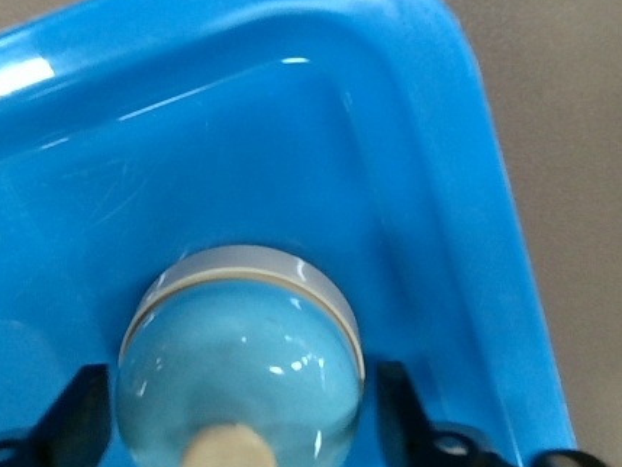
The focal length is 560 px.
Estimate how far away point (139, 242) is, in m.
0.146
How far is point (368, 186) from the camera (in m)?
0.138
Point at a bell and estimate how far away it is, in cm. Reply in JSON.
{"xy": [239, 386], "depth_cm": 12.0}
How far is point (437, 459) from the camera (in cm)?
10.6
